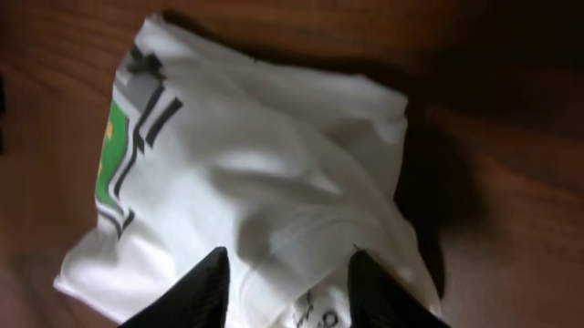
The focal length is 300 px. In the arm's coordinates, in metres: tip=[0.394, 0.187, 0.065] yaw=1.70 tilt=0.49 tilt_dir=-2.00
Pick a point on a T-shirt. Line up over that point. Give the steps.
T-shirt: pixel (275, 155)
Going straight down, the gripper lands at: (297, 261)
Gap right in the picture ≈ -0.016 m
Gap up in the picture ≈ 0.033 m
Picture right, in the arm's axes = (cos(yaw), sin(yaw)) = (cos(1.70), sin(1.70)) = (-0.129, 0.992)
Picture up, in the arm's axes = (-sin(yaw), cos(yaw)) = (-0.992, -0.129)
Move = gap right * picture right + gap up * picture up = -0.016 * (-0.129, 0.992) + 0.033 * (-0.992, -0.129) = (-0.031, -0.020) m
New position = tip + move = (0.394, 0.187) + (-0.031, -0.020) = (0.363, 0.167) m
Length of the move = sqrt((-0.031)^2 + (-0.020)^2) = 0.037 m
Lined up before the move (within 0.02 m)? 0.037 >= 0.02, so no
